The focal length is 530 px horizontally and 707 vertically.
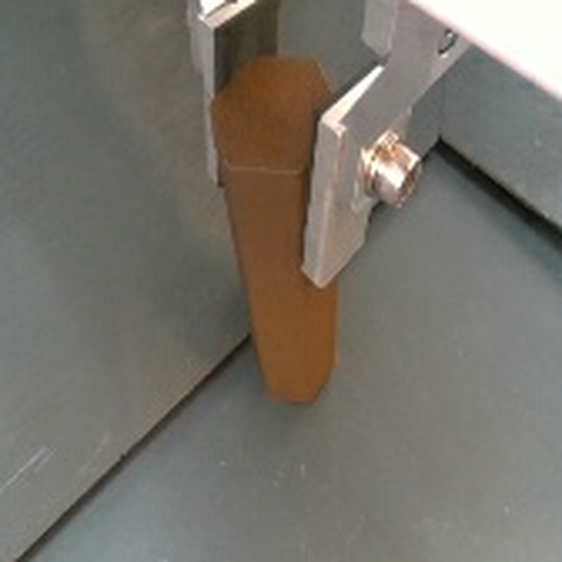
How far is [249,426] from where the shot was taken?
0.199m

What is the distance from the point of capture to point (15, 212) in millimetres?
162

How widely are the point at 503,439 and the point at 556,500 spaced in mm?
23

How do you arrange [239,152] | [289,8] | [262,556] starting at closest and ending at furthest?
[239,152] < [262,556] < [289,8]

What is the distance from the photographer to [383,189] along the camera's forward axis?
11.8cm

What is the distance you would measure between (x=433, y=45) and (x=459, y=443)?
134 millimetres

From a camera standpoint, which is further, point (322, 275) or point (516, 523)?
point (516, 523)

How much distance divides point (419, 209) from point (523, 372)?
76 millimetres

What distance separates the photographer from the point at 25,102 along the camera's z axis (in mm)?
163

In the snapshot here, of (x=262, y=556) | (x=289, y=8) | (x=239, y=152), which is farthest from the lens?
(x=289, y=8)

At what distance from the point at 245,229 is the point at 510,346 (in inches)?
5.33

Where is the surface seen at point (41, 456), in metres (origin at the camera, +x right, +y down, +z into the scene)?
(-0.079, 0.044, 0.167)

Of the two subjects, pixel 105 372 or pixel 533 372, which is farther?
pixel 533 372

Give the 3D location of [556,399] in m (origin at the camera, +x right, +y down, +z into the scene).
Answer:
(0.109, 0.035, 0.212)

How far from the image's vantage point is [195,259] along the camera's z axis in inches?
7.74

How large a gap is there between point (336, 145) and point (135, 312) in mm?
98

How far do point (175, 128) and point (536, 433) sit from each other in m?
0.162

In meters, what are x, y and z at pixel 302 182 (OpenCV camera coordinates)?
(0.005, -0.018, 0.130)

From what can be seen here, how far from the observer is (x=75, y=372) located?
172mm

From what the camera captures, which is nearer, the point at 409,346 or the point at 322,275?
the point at 322,275

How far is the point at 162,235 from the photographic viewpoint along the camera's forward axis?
0.620 ft

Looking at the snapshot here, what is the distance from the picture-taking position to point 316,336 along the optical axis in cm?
18.0

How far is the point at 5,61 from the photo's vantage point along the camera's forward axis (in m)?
0.160
